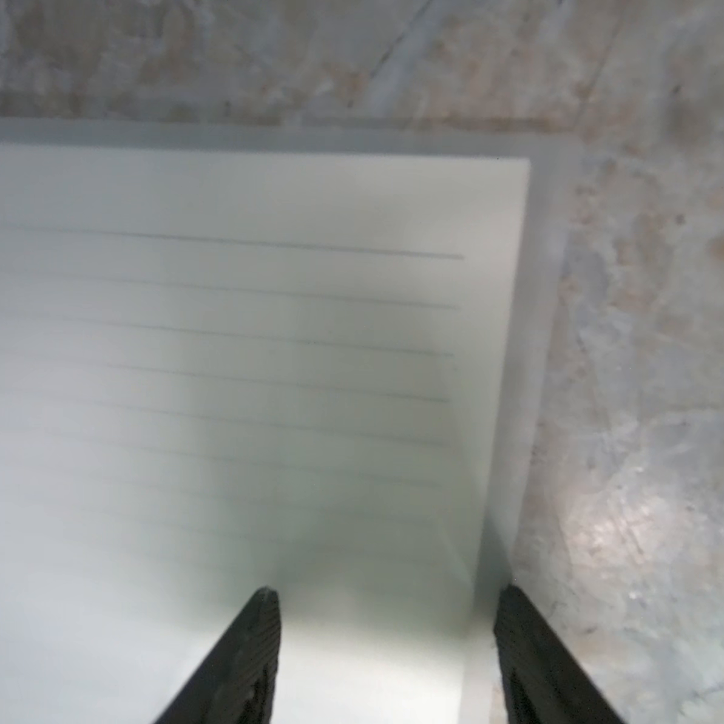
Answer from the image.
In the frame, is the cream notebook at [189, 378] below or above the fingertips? above
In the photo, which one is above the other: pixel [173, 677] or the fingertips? the fingertips
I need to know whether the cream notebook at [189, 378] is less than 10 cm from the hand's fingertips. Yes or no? yes
